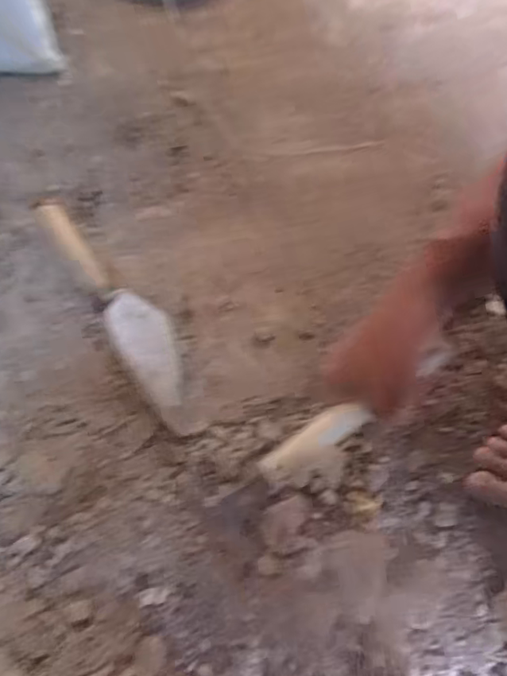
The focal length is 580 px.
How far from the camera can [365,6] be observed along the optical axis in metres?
0.80

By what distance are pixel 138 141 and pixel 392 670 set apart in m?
0.64

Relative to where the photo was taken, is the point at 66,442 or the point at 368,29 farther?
the point at 368,29

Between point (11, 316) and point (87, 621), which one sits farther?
point (11, 316)

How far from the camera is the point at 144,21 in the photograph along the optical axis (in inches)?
30.75

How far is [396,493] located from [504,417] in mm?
144

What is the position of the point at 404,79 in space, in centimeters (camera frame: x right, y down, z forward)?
(18.7, -31.2, 75.6)

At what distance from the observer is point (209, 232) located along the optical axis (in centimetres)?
68.6

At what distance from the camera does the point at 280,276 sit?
2.147ft

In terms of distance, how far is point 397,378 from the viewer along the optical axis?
464 mm

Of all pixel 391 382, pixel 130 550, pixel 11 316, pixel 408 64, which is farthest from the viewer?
pixel 408 64

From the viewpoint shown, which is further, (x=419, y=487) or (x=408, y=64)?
(x=408, y=64)

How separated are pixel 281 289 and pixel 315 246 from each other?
67 mm

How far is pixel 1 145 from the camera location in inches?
28.39

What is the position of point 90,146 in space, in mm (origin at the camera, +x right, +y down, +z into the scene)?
(-194, -224, 727)

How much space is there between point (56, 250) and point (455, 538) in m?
0.53

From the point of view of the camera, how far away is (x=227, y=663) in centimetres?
48.7

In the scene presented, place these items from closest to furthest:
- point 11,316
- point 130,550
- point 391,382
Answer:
point 391,382, point 130,550, point 11,316

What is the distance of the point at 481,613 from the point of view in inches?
20.86

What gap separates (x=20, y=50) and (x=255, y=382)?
0.48m

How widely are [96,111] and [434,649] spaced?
710 millimetres

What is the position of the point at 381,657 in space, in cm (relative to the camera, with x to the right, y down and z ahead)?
(11.2, 27.9, 47.3)

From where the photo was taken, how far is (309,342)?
62.3cm
